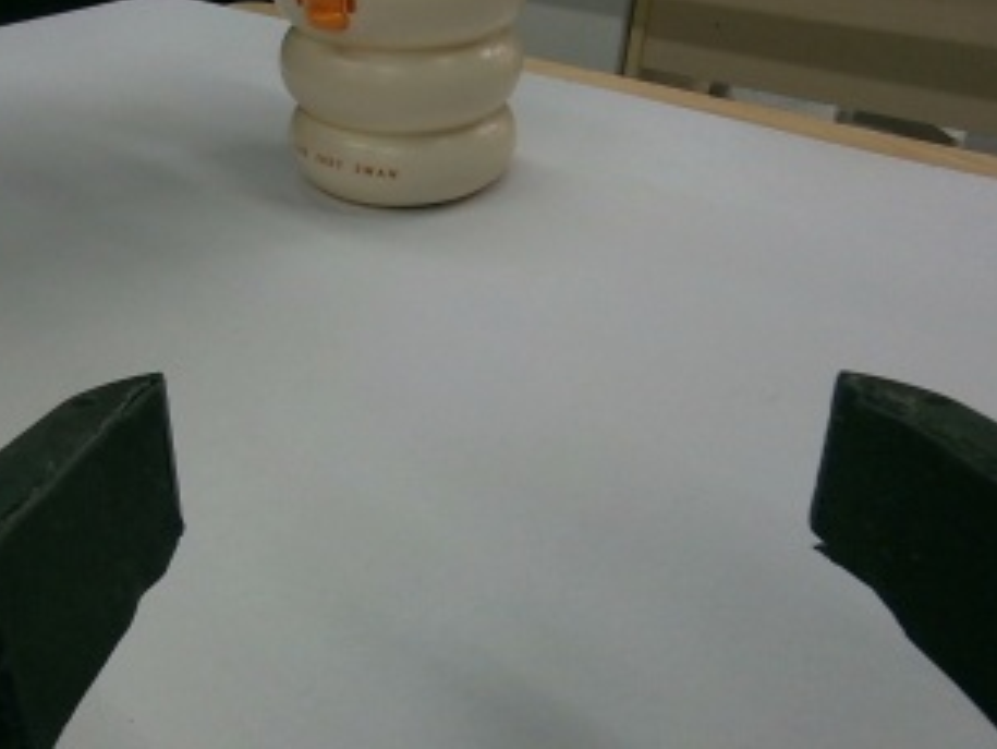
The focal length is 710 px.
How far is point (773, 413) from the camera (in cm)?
20.8
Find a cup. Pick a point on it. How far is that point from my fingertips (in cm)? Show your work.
Where the fingertips would meet: at (489, 397), depth ≈ 11.2 cm
Cup: at (400, 76), depth ≈ 26.9 cm
Ahead = object depth - fingertip depth = 26.9 - 11.2 = 15.7 cm
Right of the fingertips ≈ -2.1 cm
Down from the fingertips ≈ -11.2 cm
Straight-line distance = sqrt(ahead^2 + right^2 + down^2) = sqrt(15.7^2 + (-2.1)^2 + (-11.2)^2) = 19.4 cm
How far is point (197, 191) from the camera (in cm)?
32.2
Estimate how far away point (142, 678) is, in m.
0.146
